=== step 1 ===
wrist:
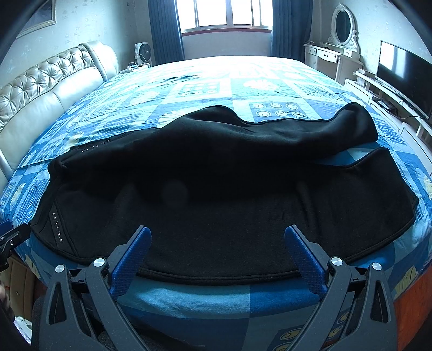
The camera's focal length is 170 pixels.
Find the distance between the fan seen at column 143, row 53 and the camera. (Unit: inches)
70.1
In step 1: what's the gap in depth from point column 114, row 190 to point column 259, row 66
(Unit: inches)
22.9
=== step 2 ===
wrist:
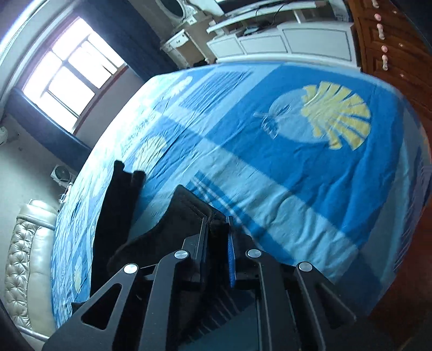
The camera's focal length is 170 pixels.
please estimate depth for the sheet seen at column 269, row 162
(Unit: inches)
6.4
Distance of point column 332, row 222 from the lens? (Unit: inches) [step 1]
6.3
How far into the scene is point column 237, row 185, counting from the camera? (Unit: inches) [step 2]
6.7
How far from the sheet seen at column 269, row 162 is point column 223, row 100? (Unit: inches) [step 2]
6.6
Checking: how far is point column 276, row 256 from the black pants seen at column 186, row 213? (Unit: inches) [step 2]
4.0
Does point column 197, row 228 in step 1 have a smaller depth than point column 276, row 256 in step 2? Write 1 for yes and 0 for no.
0
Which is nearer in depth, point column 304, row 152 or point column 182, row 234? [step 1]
point column 182, row 234
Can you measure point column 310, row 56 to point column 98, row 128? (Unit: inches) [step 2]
122.0
